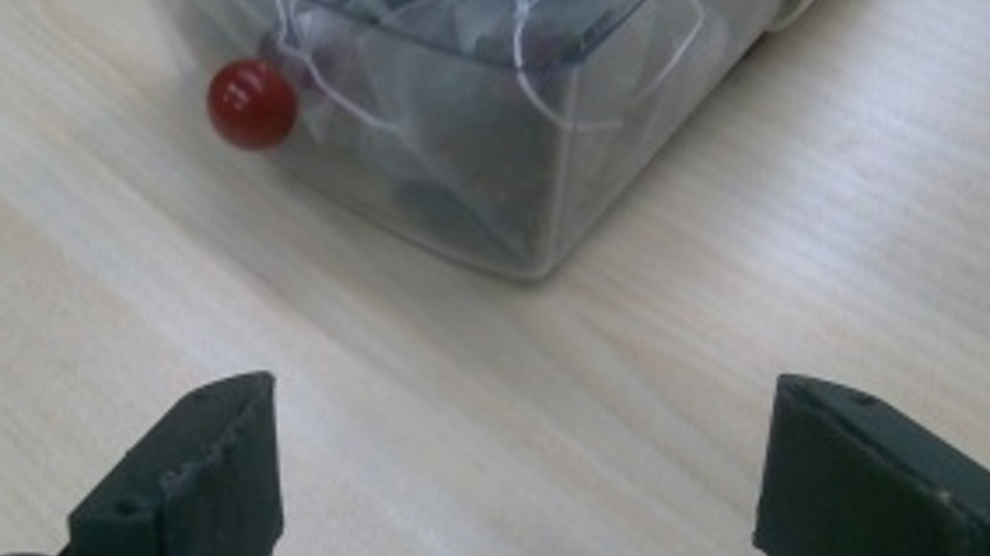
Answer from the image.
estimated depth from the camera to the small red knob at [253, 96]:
14.5 cm.
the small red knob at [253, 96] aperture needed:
1.7 cm.
